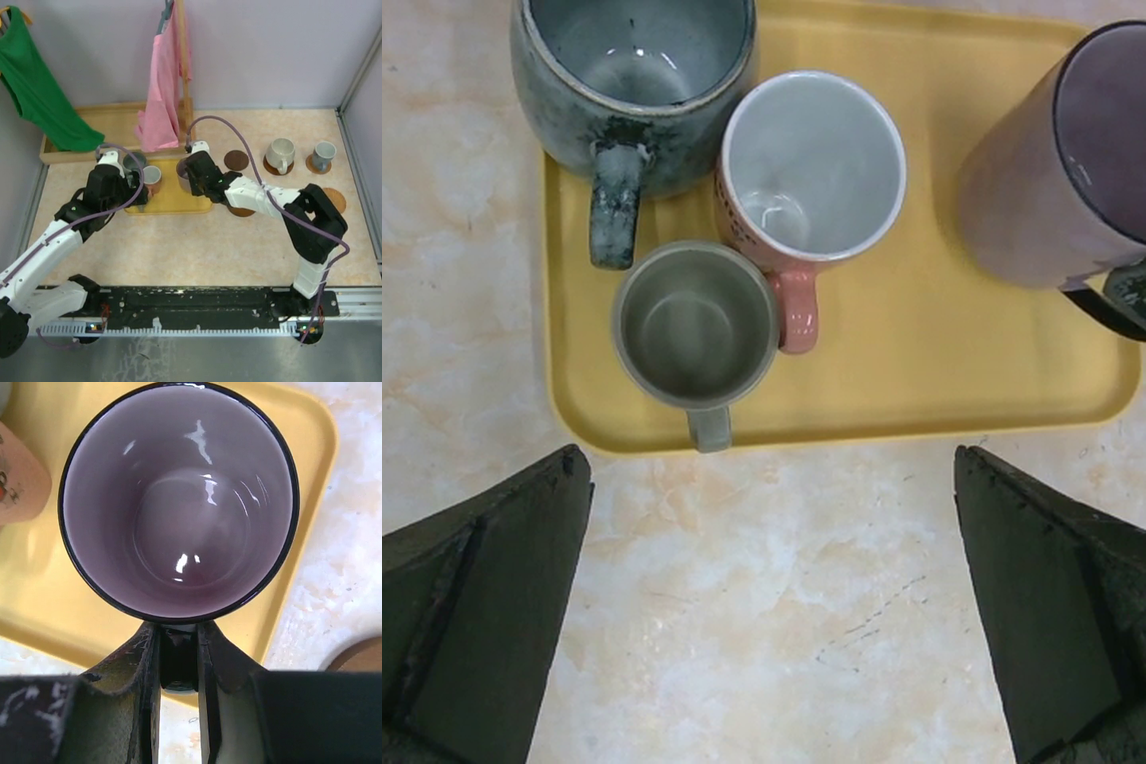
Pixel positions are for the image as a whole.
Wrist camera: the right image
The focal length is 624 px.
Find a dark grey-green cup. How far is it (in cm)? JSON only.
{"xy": [634, 64], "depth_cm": 28.5}
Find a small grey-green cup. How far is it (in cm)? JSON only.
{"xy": [697, 323], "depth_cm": 29.1}
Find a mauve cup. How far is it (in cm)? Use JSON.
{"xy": [1119, 159], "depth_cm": 28.4}
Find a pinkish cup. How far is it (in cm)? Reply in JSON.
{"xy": [814, 167], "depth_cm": 27.1}
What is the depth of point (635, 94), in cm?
28.6
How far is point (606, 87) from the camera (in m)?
0.28
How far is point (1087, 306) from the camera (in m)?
0.29
